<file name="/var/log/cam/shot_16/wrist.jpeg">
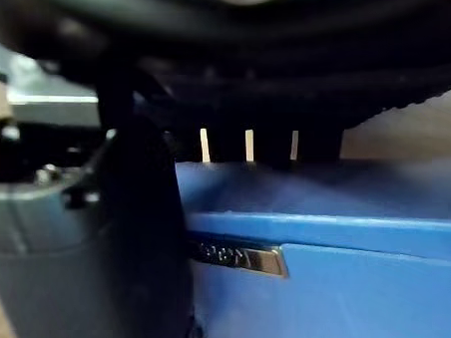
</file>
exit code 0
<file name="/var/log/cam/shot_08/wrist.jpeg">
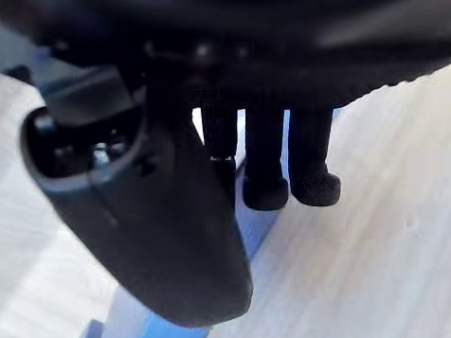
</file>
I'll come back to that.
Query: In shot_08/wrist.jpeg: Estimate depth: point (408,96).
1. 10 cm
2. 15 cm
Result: 2. 15 cm
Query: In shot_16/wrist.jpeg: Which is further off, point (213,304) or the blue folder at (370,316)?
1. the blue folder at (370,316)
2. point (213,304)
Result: 2. point (213,304)
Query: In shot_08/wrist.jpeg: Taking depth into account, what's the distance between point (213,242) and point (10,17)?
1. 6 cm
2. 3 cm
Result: 1. 6 cm
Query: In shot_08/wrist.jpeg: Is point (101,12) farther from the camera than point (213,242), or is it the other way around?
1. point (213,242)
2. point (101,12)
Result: 1. point (213,242)
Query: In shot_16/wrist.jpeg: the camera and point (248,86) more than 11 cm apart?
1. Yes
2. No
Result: 2. No
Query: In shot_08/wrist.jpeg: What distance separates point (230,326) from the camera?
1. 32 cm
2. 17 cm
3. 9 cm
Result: 2. 17 cm
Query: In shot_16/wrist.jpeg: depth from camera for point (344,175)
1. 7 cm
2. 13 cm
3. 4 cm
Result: 1. 7 cm
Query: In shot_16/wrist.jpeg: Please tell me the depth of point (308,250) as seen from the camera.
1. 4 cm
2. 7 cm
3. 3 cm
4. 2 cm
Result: 2. 7 cm
